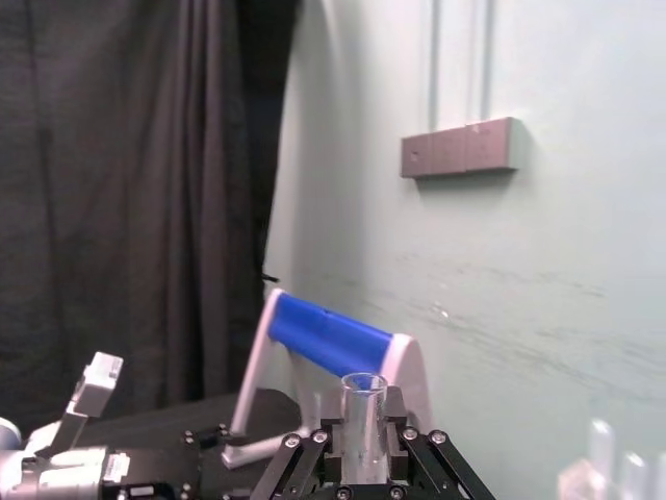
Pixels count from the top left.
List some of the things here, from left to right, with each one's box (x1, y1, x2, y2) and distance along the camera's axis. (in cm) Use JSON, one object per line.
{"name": "black curtain", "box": [0, 0, 296, 431], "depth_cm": 114.1}
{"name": "blue and white stand", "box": [222, 289, 432, 469], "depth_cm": 50.1}
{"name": "brown wall socket box", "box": [401, 118, 514, 178], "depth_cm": 72.5}

